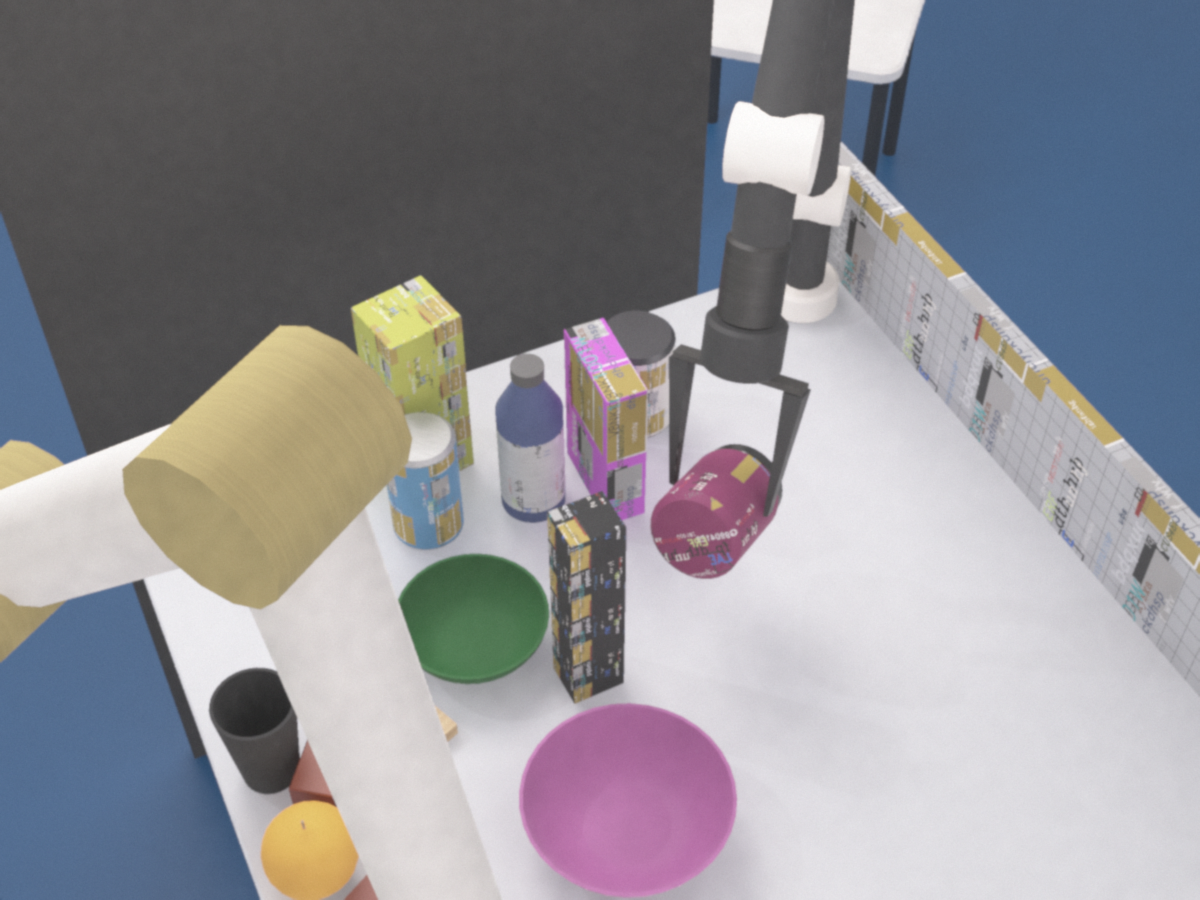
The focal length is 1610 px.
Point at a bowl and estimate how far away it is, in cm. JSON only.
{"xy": [474, 617], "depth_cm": 142.8}
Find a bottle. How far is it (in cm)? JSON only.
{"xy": [530, 442], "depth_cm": 142.4}
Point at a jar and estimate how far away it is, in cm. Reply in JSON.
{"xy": [714, 512], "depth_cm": 128.8}
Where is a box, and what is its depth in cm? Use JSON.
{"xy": [606, 417], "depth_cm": 139.6}
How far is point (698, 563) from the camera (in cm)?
131.6
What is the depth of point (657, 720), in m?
1.312
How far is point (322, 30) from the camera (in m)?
1.632
